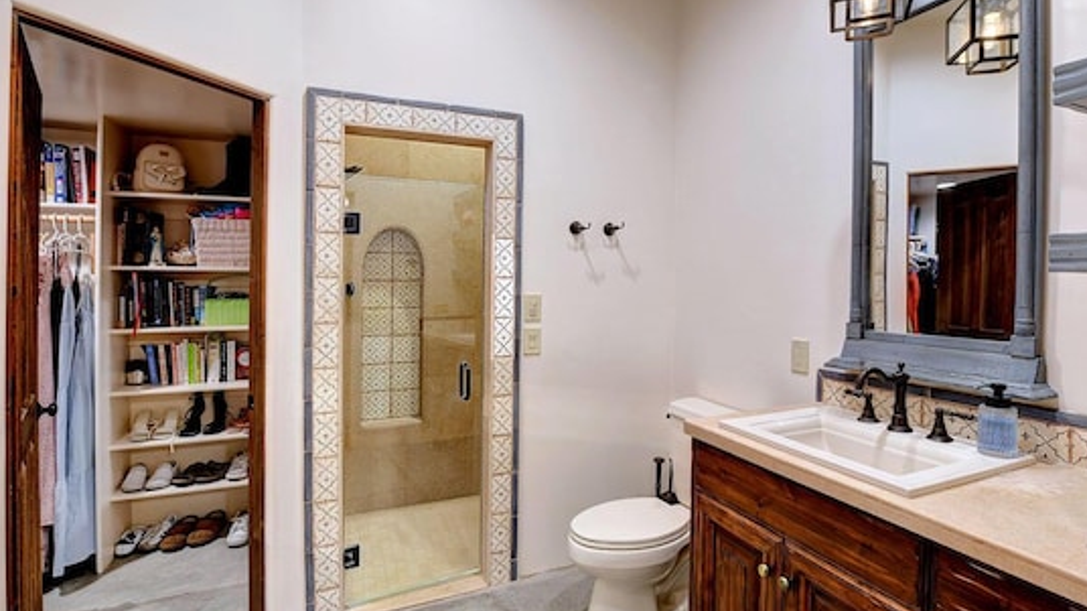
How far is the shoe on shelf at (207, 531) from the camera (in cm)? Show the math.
Endpoints: (186, 541), (228, 517)
True span ~ 25.8 cm
Span in pixels = sqrt((228 - 186)**2 + (541 - 517)**2) = 48 px
Focal length ~ 560 px
Distance from the camera = focal length * true span / span in pixels = 560 * 25.8 / 48 = 301.0 cm
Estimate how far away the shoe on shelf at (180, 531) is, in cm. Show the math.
Endpoints: (190, 514), (168, 552)
True span ~ 22.5 cm
Span in pixels = sqrt((190 - 168)**2 + (552 - 514)**2) = 44 px
Distance from the camera = focal length * true span / span in pixels = 560 * 22.5 / 44 = 286.4 cm
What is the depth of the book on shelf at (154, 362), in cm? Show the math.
Endpoints: (151, 344), (156, 385)
True span ~ 21.8 cm
Span in pixels = sqrt((156 - 151)**2 + (385 - 344)**2) = 41 px
Distance from the camera = focal length * true span / span in pixels = 560 * 21.8 / 41 = 297.8 cm
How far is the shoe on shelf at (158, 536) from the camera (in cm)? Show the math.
Endpoints: (167, 516), (144, 554)
True span ~ 23.1 cm
Span in pixels = sqrt((167 - 144)**2 + (554 - 516)**2) = 44 px
Distance from the camera = focal length * true span / span in pixels = 560 * 23.1 / 44 = 294.0 cm
